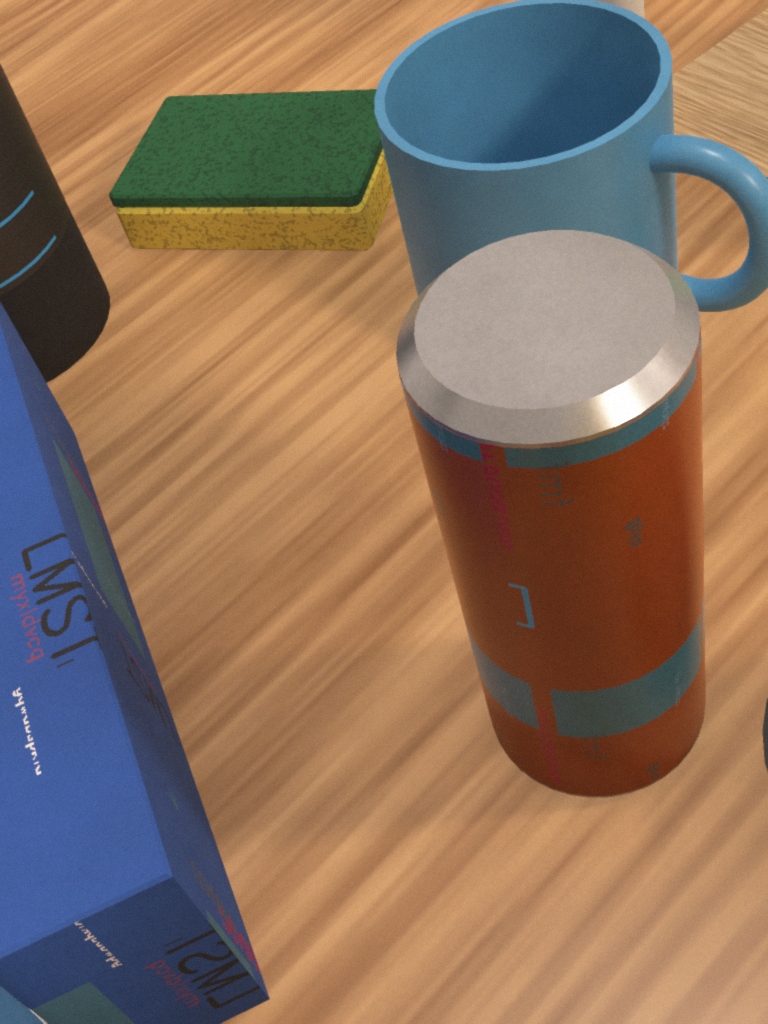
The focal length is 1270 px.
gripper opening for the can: 51 mm
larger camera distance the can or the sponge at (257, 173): The sponge
